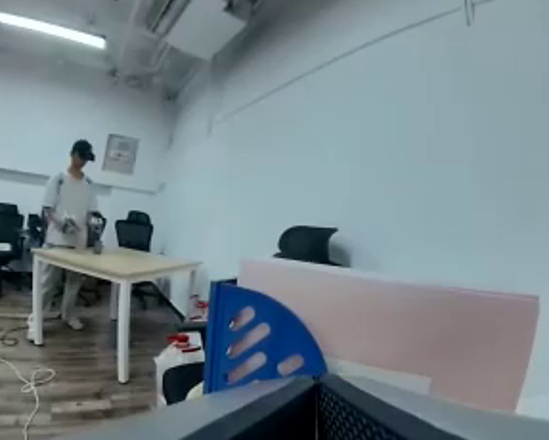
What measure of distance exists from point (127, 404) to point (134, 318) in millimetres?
1611

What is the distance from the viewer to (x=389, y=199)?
1.161m

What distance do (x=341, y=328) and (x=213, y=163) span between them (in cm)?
277.7

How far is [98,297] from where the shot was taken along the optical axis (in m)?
3.502

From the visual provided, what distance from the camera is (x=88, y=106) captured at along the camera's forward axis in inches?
152.15

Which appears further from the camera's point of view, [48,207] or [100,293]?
[100,293]

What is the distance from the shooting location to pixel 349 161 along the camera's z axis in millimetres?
1379

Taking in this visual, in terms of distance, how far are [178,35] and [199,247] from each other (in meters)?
2.099

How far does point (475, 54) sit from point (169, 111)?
4.565m

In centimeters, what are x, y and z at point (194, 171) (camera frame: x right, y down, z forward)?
(-91.8, -55.3, 327.8)

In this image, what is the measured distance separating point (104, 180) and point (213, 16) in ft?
9.776

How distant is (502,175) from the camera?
0.786 m

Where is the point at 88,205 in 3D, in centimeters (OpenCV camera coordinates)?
(-170.4, -13.6, 249.3)

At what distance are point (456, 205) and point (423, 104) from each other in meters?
0.463

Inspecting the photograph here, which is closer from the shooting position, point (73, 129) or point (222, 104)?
point (222, 104)

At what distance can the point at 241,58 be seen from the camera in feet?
8.847

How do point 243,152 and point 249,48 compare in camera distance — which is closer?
point 243,152

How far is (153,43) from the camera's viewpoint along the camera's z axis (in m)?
3.355

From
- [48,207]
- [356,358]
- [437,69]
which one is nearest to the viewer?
[356,358]

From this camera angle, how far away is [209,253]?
265.7 centimetres

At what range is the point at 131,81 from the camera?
13.420 ft

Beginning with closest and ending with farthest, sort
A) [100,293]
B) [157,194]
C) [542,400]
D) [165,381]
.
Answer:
[542,400] → [165,381] → [100,293] → [157,194]

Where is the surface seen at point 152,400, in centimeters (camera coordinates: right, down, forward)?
(-80.1, 112.5, 161.7)
